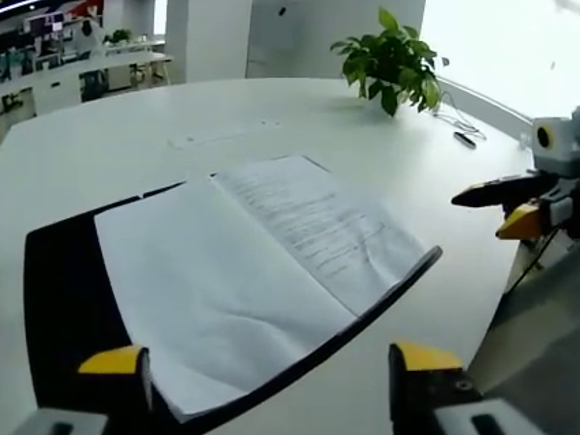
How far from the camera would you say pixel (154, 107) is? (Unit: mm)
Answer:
Maybe 726 millimetres.
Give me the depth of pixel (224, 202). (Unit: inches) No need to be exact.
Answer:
Around 15 inches.
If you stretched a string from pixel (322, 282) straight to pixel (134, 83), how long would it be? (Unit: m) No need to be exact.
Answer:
They're about 5.12 metres apart.
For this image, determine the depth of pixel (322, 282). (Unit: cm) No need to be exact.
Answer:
That's 29 centimetres.
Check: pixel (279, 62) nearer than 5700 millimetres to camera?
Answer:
yes
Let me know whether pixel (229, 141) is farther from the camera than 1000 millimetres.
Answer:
no
